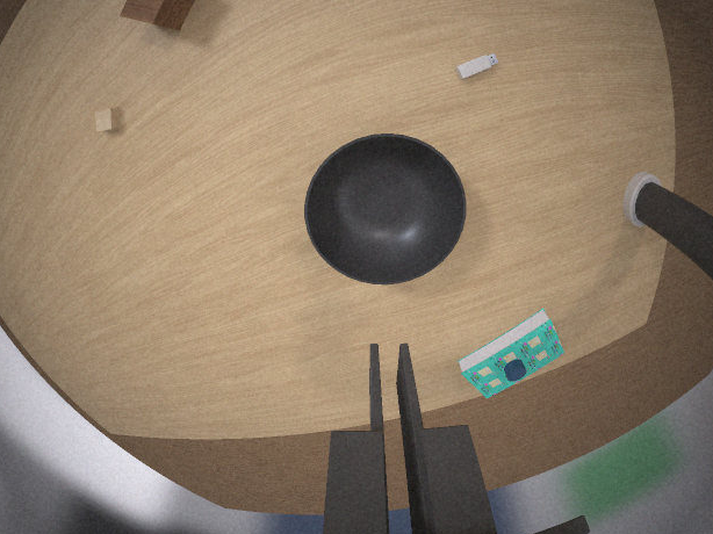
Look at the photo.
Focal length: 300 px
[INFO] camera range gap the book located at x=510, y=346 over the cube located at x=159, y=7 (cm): 26.6
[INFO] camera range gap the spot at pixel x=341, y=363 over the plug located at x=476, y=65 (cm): 24.7
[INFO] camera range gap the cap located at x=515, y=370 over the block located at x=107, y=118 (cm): 17.9
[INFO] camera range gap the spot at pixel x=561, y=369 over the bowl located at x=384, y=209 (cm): 126.8
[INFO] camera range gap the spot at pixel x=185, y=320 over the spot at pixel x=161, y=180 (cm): 12.7
